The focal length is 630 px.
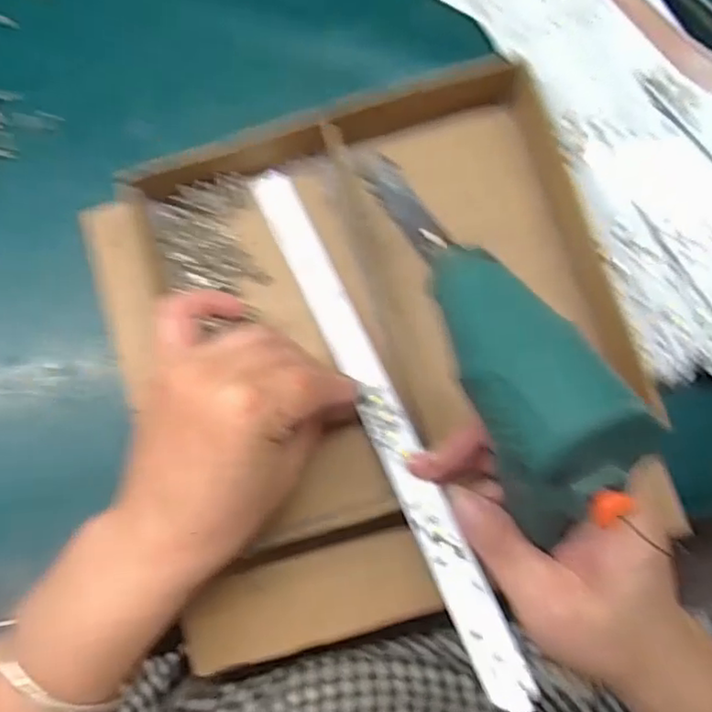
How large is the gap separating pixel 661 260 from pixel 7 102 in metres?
0.39

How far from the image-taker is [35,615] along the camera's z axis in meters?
0.26

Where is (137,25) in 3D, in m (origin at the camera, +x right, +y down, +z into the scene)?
(-0.131, -0.199, 0.376)

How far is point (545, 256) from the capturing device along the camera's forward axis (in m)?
0.33

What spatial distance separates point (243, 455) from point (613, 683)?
0.17 m

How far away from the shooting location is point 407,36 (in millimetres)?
376

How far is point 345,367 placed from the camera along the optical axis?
0.32 m

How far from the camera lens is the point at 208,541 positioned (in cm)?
25.2

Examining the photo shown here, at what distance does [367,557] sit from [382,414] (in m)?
0.07

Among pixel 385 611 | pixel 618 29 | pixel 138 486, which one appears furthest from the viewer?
pixel 618 29

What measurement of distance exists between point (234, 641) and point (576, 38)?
0.37 meters

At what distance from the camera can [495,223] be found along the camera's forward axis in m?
0.35

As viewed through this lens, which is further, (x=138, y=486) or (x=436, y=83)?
(x=436, y=83)

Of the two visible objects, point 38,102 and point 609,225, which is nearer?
point 609,225

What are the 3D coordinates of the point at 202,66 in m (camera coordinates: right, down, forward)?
(-0.093, -0.175, 0.378)

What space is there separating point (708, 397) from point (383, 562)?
20.17 inches

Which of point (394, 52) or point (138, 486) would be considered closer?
point (138, 486)

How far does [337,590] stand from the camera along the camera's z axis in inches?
12.33

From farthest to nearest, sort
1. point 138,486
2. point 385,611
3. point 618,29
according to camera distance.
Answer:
point 618,29 → point 385,611 → point 138,486

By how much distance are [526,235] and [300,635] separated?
0.782ft

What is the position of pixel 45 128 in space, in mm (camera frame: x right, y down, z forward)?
(-188, -137, 378)

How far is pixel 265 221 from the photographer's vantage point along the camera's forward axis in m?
0.35

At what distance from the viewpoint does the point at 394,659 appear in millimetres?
359
